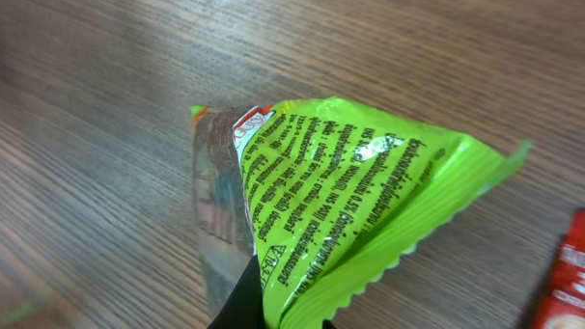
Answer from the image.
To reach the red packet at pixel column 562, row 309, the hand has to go right.
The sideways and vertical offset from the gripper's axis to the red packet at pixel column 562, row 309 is 13 cm to the right and 5 cm down.
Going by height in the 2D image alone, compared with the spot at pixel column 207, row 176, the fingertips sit lower.
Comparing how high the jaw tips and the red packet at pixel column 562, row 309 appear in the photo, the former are higher.
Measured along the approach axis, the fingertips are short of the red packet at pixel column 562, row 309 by 3 cm.
